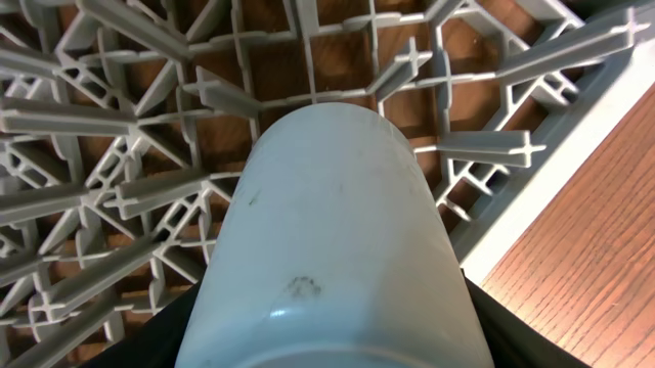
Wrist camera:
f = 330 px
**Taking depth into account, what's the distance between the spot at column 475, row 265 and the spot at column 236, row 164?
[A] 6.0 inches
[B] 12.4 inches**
[A] 6.0 inches

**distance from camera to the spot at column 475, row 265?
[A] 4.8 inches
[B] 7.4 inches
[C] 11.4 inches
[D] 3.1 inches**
[B] 7.4 inches

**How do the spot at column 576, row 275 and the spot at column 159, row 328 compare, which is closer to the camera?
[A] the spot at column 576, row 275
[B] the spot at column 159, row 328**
[B] the spot at column 159, row 328

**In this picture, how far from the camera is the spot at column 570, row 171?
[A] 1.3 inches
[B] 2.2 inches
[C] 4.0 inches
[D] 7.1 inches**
[D] 7.1 inches

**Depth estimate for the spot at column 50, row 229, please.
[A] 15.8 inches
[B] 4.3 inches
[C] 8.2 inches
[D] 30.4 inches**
[C] 8.2 inches

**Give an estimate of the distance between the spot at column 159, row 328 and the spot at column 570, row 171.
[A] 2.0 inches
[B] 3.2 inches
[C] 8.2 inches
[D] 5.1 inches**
[C] 8.2 inches

